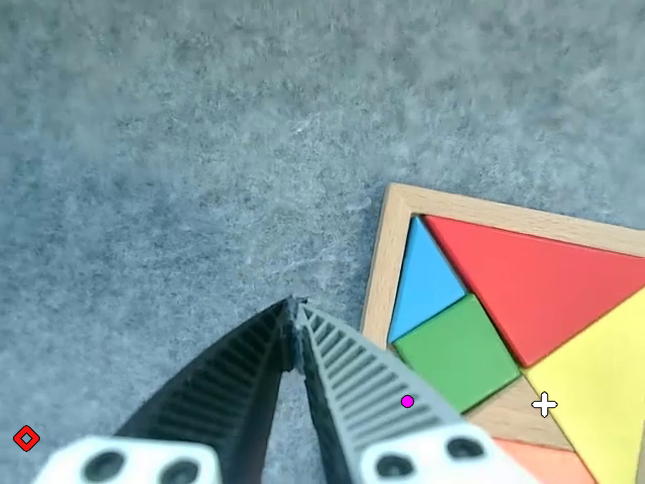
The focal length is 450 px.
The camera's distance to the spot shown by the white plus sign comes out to 16.9 cm.
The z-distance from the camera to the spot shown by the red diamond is 17.0 cm.
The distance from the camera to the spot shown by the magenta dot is 8.7 cm.
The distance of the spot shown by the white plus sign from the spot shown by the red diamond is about 19.4 cm.
